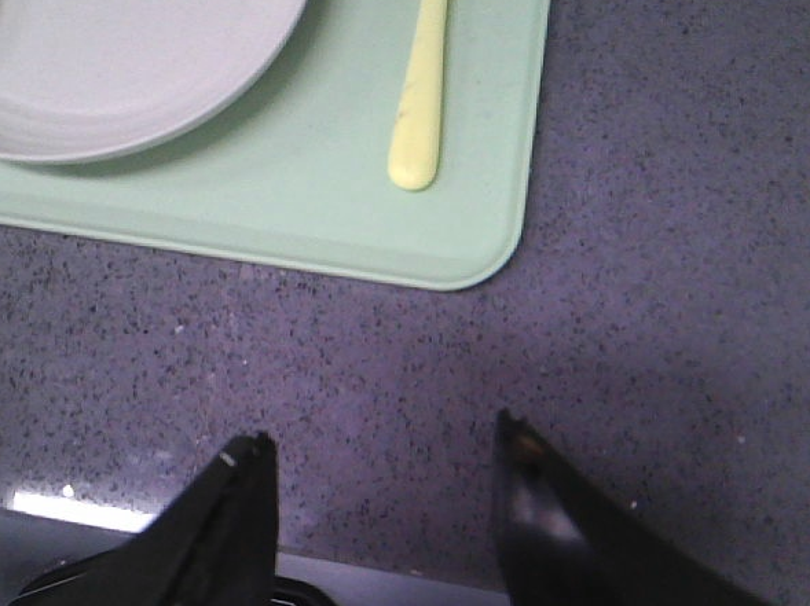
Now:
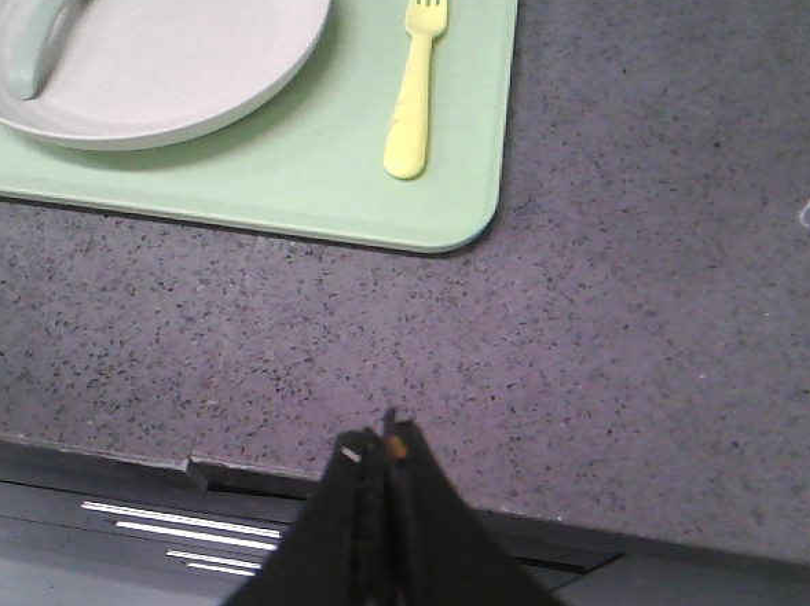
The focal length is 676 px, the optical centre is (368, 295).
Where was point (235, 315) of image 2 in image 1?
[220, 364]
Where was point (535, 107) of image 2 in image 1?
[572, 85]
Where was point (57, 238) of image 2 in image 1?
[11, 265]
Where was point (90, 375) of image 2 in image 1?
[64, 437]
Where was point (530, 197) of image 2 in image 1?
[560, 211]
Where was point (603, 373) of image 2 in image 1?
[631, 436]
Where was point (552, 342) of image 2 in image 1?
[576, 399]
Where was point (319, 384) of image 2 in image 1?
[316, 447]
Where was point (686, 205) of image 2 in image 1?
[743, 222]
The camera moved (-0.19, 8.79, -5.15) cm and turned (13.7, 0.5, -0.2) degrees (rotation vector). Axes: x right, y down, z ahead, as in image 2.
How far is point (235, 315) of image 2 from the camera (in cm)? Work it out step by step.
In image 1: (220, 364)
Lens distortion: small
With the camera's turn undone = (220, 364) rotated by (-13.7, -0.5, 0.2) degrees = (205, 535)
Shift in y = 535 - 315 = 220 px
Pixels from centre = 535 - 295 = 240 px
Depth = (focal length * move down - pixels from centre * move ahead) / shift = (676 * 8.79 - 240 * (-5.15)) / 220 = (5942.04 - (-1236)) / 220 = 7178.04 / 220 = 32.6 cm
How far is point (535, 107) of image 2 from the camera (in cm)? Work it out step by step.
In image 1: (572, 85)
Lens distortion: small
With the camera's turn undone = (572, 85) rotated by (-13.7, -0.5, 0.2) degrees = (557, 254)
Shift in y = 254 - 107 = 147 px
Pixels from centre = 254 - 295 = -41 px
Depth = (focal length * move down - pixels from centre * move ahead) / shift = (676 * 8.79 - (-41) * (-5.15)) / 147 = (5942.04 - 211.15) / 147 = 5730.89 / 147 = 39.0 cm
